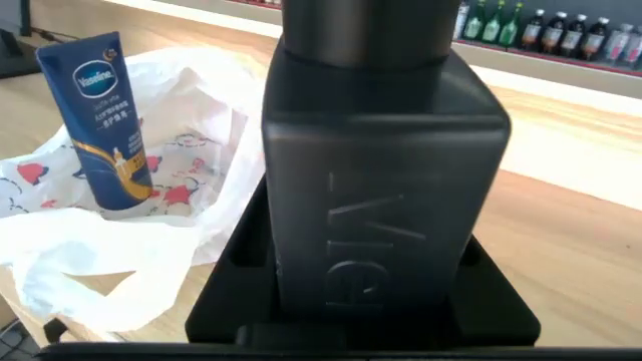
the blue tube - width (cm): 6
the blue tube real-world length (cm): 16
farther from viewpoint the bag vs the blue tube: bag
